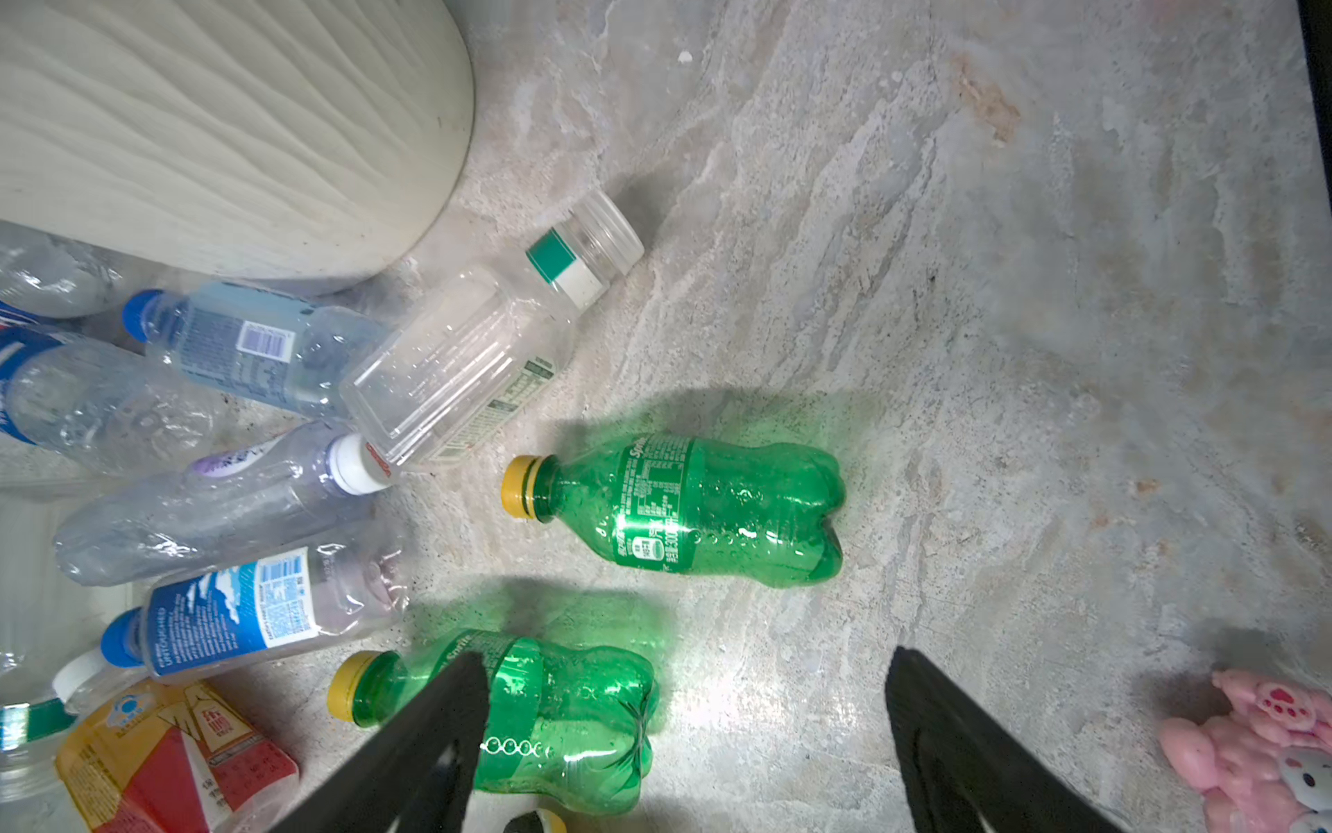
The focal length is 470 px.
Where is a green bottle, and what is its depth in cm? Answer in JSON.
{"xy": [673, 505], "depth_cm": 19.9}
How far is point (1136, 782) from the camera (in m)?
0.216
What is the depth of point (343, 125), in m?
0.218
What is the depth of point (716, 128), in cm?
27.6
